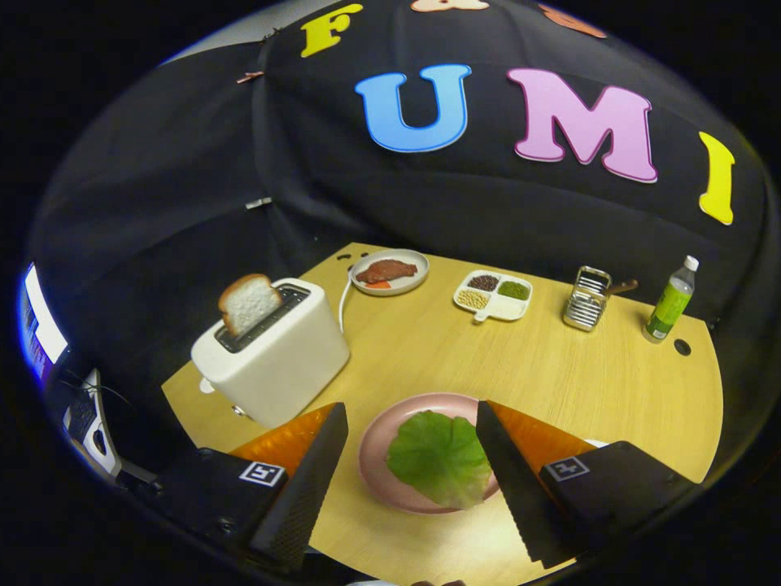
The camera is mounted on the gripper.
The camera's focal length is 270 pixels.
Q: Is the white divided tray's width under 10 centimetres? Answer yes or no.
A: no
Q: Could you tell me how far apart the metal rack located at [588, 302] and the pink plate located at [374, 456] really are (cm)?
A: approx. 48.6 centimetres
